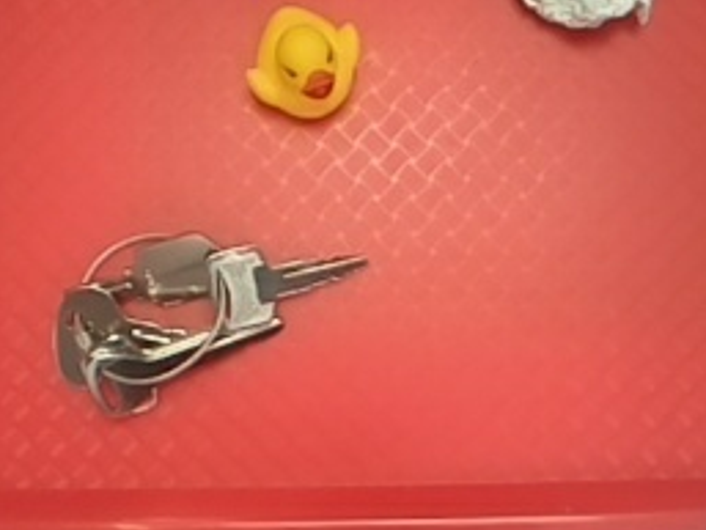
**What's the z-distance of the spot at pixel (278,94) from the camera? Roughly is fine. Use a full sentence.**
The depth of the spot at pixel (278,94) is 29 centimetres.

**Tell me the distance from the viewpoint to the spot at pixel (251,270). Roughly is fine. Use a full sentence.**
From where the picture was taken, the spot at pixel (251,270) is about 29 centimetres away.

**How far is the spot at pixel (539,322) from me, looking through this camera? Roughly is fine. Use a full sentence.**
The z-distance from the camera to the spot at pixel (539,322) is 29 centimetres.

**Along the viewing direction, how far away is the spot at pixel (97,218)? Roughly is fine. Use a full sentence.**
The z-distance from the camera to the spot at pixel (97,218) is 30 centimetres.

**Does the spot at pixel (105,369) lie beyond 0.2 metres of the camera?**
yes

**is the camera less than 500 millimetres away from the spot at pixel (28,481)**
yes

